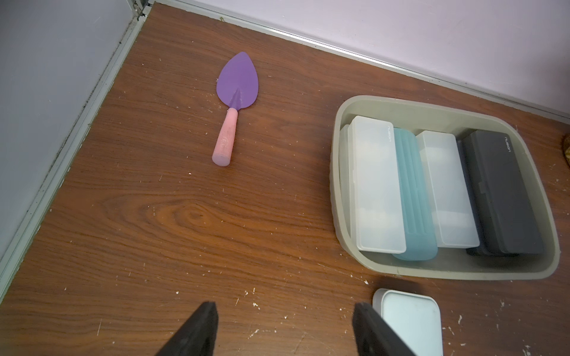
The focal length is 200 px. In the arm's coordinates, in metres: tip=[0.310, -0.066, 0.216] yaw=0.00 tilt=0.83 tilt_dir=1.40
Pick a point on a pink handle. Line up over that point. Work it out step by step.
Pink handle: pixel (225, 140)
Going straight down, the gripper lands at: (258, 276)
Offset right in the image ~ -0.060 m
Offset up in the image ~ 0.182 m
Image right, in the arm's axes = (cos(yaw), sin(yaw)) = (cos(0.00), sin(0.00)) = (1.000, 0.000)
Image up, in the arm's axes = (-sin(yaw), cos(yaw)) = (0.000, 1.000)
Move = offset right * image right + offset up * image up = -0.060 * (1.000, 0.000) + 0.182 * (0.000, 1.000) = (-0.060, 0.182) m
Target = tip + move = (0.310, -0.066) + (-0.060, 0.182) = (0.250, 0.116) m
Length of the move = sqrt((-0.060)**2 + 0.182**2) = 0.192 m
Already lined up (within 0.02 m)? 0.192 >= 0.02, so no
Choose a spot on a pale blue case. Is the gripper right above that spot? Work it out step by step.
Pale blue case: pixel (410, 323)
Going straight down, the gripper lands at: (258, 276)
Offset right in the image ~ 0.204 m
Offset up in the image ~ -0.055 m
Image right, in the arm's axes = (cos(yaw), sin(yaw)) = (cos(0.00), sin(0.00)) = (1.000, 0.000)
Image up, in the arm's axes = (-sin(yaw), cos(yaw)) = (0.000, 1.000)
Move = offset right * image right + offset up * image up = 0.204 * (1.000, 0.000) + (-0.055) * (0.000, 1.000) = (0.204, -0.055) m
Target = tip + move = (0.310, -0.066) + (0.204, -0.055) = (0.514, -0.121) m
Length of the move = sqrt(0.204**2 + (-0.055)**2) = 0.211 m
Lined up (within 0.02 m)? 0.211 >= 0.02, so no
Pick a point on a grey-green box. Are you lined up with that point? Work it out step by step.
Grey-green box: pixel (335, 172)
Going straight down, the gripper lands at: (258, 276)
Offset right in the image ~ 0.098 m
Offset up in the image ~ 0.131 m
Image right, in the arm's axes = (cos(yaw), sin(yaw)) = (cos(0.00), sin(0.00)) = (1.000, 0.000)
Image up, in the arm's axes = (-sin(yaw), cos(yaw)) = (0.000, 1.000)
Move = offset right * image right + offset up * image up = 0.098 * (1.000, 0.000) + 0.131 * (0.000, 1.000) = (0.098, 0.131) m
Target = tip + move = (0.310, -0.066) + (0.098, 0.131) = (0.408, 0.065) m
Length of the move = sqrt(0.098**2 + 0.131**2) = 0.164 m
Lined up (within 0.02 m)? 0.164 >= 0.02, so no
